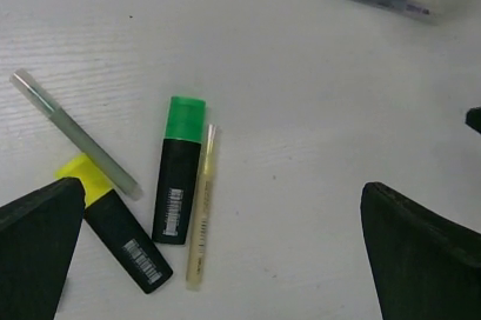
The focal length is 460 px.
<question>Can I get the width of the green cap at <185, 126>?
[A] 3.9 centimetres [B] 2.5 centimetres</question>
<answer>B</answer>
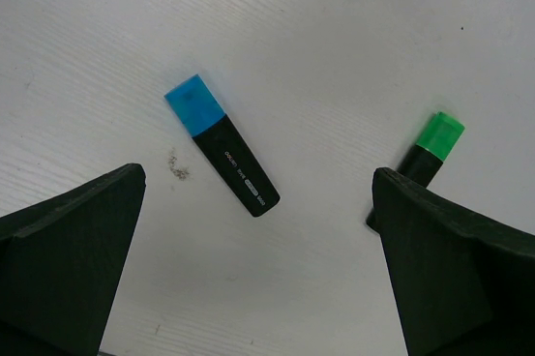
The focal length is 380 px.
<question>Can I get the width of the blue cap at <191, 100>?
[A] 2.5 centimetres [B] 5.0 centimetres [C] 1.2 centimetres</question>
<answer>A</answer>
